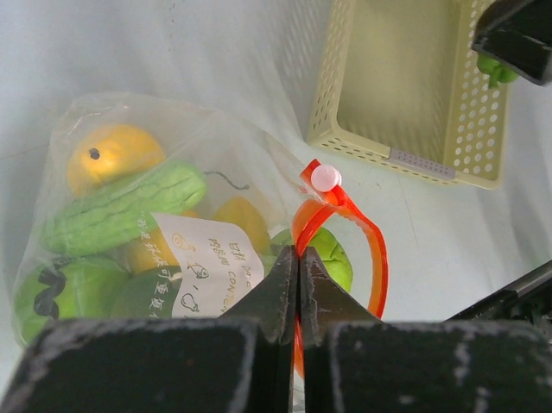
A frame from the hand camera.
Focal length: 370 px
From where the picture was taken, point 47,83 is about 13.2 inches away.
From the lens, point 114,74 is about 13.9 inches away.
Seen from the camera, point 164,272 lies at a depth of 10.3 inches.
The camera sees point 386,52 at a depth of 17.6 inches.
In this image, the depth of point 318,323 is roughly 3.0 inches.
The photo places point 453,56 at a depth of 18.9 inches.
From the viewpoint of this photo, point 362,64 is 17.1 inches away.
